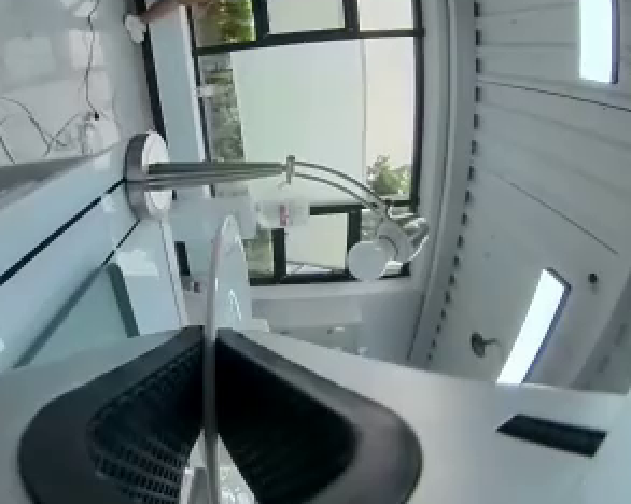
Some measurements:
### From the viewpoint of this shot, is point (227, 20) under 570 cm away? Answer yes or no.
yes

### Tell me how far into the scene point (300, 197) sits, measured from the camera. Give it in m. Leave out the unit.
2.789

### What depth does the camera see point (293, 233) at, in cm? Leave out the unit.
358.7

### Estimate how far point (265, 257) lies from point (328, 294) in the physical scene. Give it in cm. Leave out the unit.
79.6

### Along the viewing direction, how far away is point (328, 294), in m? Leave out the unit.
3.747

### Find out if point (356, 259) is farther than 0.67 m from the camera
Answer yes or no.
no

